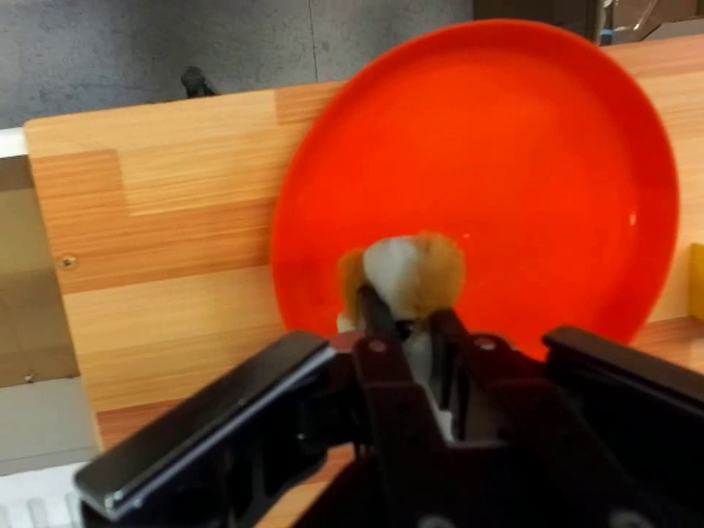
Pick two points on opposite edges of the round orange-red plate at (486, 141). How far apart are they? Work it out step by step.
Physical size ~ 16.7 cm
Edges: (292, 163), (677, 205)
Size in the image = sqrt((677 - 292)**2 + (205 - 163)**2) = 387 px
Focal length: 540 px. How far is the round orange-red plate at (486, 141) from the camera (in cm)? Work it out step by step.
Depth = focal length * physical size / size in the image = 540 * 16.7 / 387 = 23.3 cm
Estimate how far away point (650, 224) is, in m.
0.24
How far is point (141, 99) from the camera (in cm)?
75.7
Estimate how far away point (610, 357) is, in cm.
12.0
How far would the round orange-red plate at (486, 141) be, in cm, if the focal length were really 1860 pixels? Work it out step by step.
Depth = focal length * physical size / size in the image = 1860 * 16.7 / 387 = 80.3 cm
